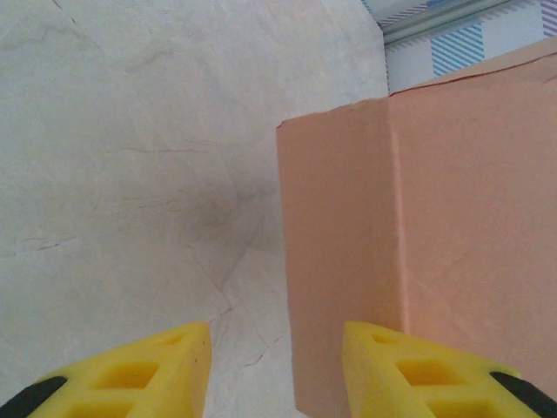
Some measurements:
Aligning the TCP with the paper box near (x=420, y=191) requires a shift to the right.
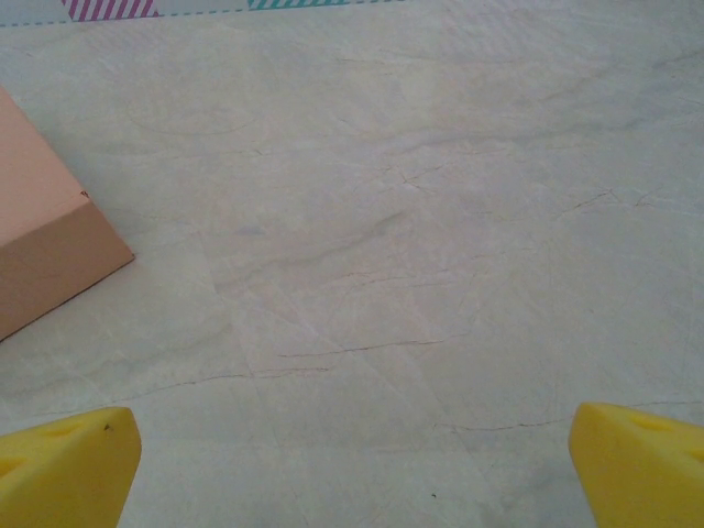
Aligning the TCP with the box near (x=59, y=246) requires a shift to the left.
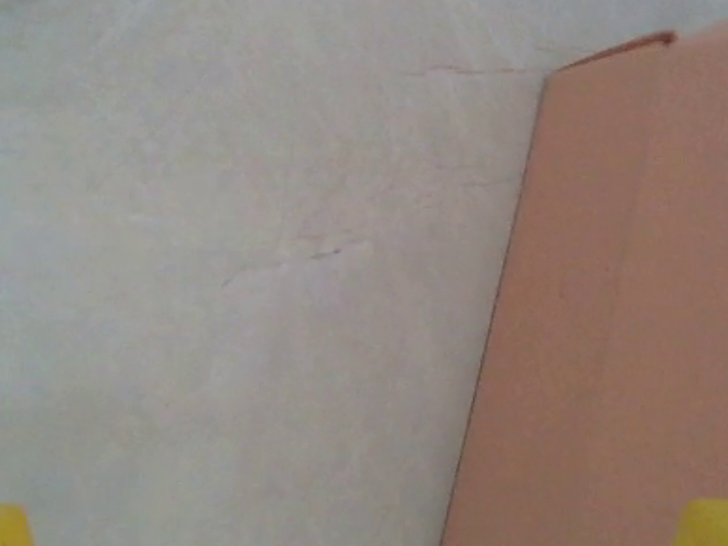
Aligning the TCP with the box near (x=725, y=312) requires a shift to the right.
